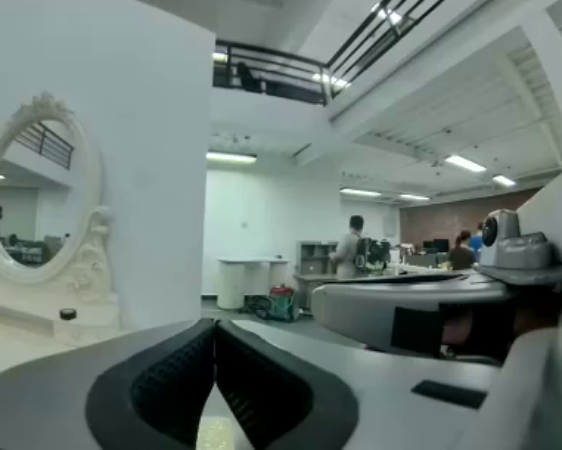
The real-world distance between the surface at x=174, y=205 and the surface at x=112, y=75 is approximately 602 millimetres.
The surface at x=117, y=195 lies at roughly 615 millimetres from the camera.
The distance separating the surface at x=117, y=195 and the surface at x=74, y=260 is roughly 271 millimetres.
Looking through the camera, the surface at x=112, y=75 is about 592 millimetres away.
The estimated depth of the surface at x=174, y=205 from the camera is 715 millimetres.
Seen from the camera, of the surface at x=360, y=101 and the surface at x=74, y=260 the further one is the surface at x=360, y=101.
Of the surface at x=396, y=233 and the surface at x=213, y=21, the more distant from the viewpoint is the surface at x=396, y=233.
